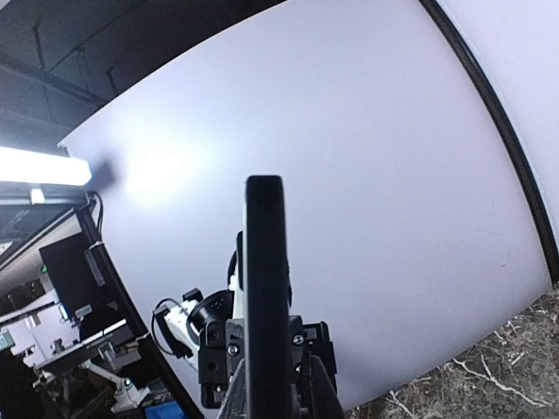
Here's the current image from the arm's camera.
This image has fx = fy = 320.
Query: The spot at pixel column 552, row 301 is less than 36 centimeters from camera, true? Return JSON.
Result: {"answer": false}
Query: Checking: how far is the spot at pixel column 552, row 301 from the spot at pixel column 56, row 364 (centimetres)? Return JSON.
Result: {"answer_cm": 132.5}
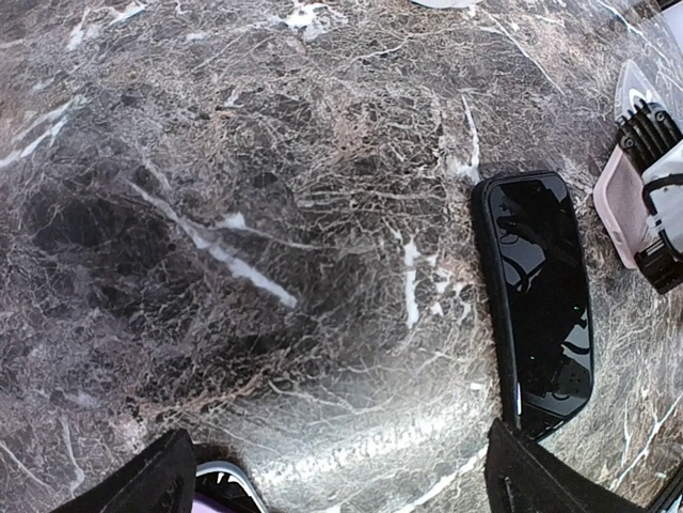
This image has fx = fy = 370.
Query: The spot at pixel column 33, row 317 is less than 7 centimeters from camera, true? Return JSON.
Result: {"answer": false}
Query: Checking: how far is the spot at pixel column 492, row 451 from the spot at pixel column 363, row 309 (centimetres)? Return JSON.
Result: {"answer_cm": 8.3}
